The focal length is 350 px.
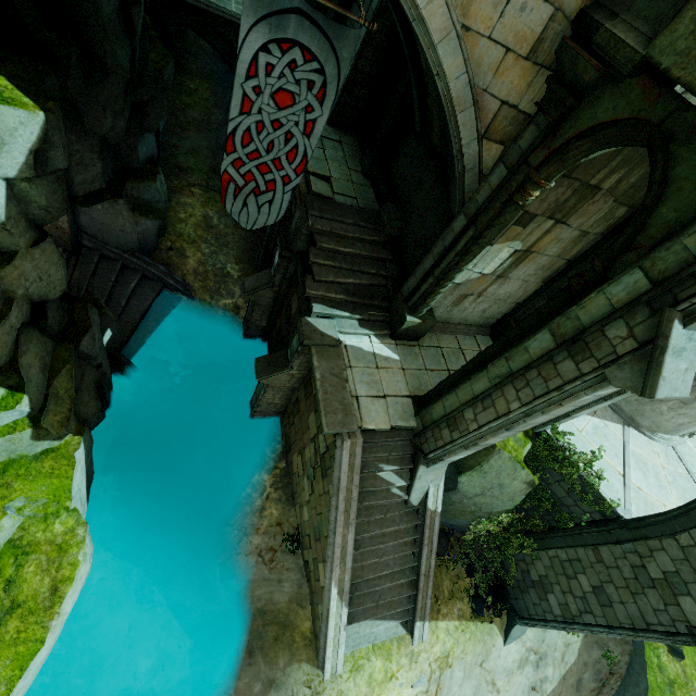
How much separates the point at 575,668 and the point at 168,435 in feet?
51.3

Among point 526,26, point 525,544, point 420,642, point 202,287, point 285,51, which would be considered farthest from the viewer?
point 202,287

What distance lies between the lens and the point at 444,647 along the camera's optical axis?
984 centimetres

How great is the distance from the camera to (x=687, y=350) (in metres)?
4.54

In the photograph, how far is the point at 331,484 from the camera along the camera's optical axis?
8.21 metres

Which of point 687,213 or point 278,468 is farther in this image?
point 278,468

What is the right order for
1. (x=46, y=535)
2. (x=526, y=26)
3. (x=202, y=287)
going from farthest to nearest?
(x=202, y=287), (x=46, y=535), (x=526, y=26)

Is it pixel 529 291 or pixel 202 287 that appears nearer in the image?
pixel 529 291

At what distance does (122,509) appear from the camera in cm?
1012

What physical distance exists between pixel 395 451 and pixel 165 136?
18329 millimetres

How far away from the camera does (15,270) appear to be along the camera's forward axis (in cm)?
664

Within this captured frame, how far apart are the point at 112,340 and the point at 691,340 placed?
44.7 ft

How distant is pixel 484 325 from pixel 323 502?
299 inches

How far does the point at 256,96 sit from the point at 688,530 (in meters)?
11.5

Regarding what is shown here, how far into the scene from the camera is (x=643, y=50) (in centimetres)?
459

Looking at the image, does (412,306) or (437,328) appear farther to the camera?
(437,328)

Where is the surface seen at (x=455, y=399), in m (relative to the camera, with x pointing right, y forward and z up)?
(2.35, 7.63, -1.13)

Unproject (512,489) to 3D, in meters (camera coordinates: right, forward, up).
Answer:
(4.73, 10.00, -4.08)

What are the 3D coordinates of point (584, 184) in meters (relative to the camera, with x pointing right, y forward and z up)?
(4.90, 7.21, 3.39)

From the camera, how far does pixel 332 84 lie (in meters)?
5.53

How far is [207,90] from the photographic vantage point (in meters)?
19.8

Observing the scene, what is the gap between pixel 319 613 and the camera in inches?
334

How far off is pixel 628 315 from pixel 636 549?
6.44 metres
